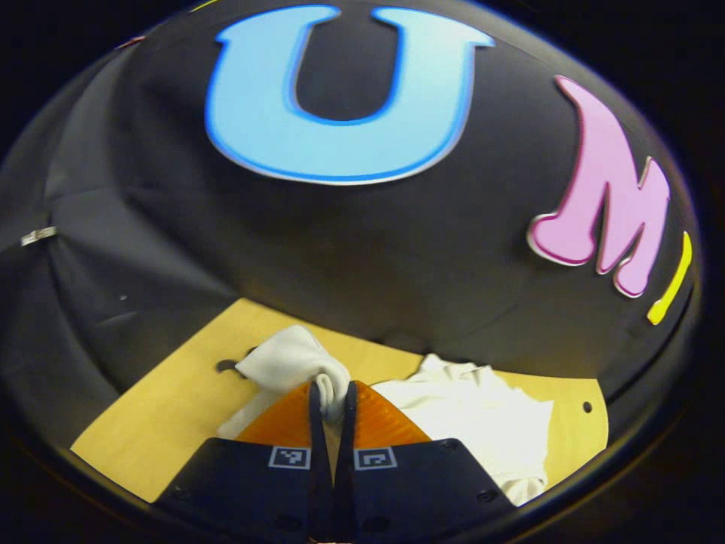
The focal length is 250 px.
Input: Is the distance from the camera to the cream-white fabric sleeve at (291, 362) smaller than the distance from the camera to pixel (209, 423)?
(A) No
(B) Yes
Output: (B)
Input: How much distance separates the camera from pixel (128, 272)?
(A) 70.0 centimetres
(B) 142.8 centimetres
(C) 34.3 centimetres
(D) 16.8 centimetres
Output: (C)
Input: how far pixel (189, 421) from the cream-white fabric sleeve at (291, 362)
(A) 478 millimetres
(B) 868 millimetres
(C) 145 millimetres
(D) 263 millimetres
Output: (D)
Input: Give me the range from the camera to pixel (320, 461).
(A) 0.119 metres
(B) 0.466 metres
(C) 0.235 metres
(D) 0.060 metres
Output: (D)
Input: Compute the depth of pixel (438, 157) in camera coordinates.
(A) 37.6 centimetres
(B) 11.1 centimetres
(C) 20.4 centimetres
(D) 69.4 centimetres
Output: (C)
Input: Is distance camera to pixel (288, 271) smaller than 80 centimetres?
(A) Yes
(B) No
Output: (A)
